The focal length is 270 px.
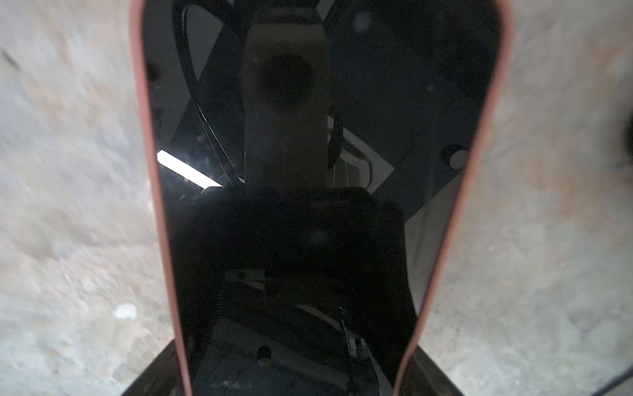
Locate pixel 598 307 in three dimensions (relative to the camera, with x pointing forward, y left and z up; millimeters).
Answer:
(115, -107, -39)

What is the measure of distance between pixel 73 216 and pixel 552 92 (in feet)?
0.51

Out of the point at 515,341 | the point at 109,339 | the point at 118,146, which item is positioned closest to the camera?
the point at 118,146

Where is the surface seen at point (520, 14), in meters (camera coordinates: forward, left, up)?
(0.080, -0.054, 0.046)

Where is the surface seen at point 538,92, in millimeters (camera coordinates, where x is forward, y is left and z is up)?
(87, -64, 29)

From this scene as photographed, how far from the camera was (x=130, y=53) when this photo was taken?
70 mm

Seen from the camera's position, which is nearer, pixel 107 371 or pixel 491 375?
pixel 107 371

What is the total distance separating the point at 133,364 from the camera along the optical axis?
0.333 feet

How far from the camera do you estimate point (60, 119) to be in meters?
0.07

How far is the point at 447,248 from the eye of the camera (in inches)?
3.92

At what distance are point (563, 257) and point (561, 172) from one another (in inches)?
1.21

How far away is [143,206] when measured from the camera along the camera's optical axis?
8.3 cm

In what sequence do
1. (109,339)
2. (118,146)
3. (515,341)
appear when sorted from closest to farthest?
(118,146) → (109,339) → (515,341)

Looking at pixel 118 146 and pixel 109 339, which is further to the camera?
pixel 109 339

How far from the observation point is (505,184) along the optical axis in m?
0.10

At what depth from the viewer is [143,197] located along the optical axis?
0.08 meters

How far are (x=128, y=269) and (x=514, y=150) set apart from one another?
0.443 feet

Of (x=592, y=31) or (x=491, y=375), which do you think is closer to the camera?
(x=592, y=31)

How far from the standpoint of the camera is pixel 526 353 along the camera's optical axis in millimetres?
120

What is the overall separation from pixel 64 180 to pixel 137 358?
7.2 cm

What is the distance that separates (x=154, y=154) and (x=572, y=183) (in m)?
0.13

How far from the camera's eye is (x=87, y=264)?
3.40 inches

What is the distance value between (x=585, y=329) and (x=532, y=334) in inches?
0.80
